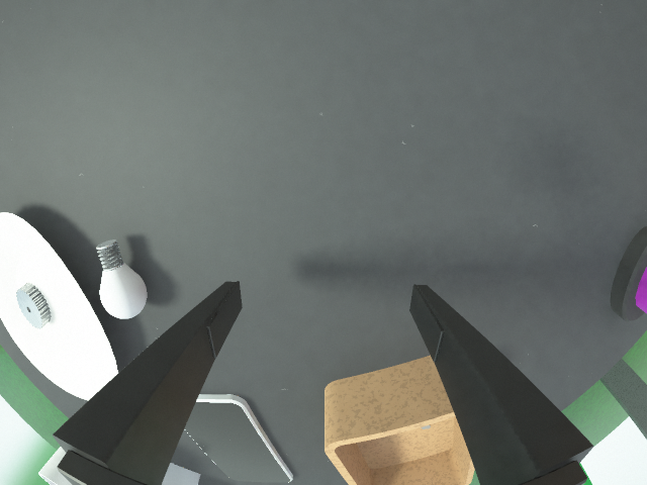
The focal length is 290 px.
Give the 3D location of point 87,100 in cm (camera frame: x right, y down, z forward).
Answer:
(-13.8, -8.3, 11.5)

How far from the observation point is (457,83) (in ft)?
0.384

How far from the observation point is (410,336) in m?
0.168

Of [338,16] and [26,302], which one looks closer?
[338,16]

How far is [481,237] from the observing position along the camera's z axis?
14.5cm

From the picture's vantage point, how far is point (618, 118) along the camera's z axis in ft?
0.373

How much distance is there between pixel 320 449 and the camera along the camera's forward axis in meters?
0.216

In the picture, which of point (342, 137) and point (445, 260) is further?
point (445, 260)

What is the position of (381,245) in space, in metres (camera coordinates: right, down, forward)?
(0.030, 0.001, 0.147)

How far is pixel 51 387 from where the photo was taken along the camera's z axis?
8.43 inches

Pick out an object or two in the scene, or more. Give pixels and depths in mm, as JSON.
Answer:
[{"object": "plate", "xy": [68, 325], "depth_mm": 168}, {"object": "tray", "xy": [390, 413], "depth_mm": 143}, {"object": "phone", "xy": [236, 440], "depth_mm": 201}, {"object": "gear", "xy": [33, 305], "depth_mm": 148}, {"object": "bulb", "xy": [119, 283], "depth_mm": 130}]

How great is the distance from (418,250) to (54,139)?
23.6cm

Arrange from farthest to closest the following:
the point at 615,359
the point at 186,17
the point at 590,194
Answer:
the point at 615,359, the point at 590,194, the point at 186,17

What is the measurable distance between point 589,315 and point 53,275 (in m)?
0.437

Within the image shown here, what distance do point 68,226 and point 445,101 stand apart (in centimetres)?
23.9

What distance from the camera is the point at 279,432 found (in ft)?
0.677

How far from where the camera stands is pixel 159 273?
0.503ft

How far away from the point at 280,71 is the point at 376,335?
15.4 cm
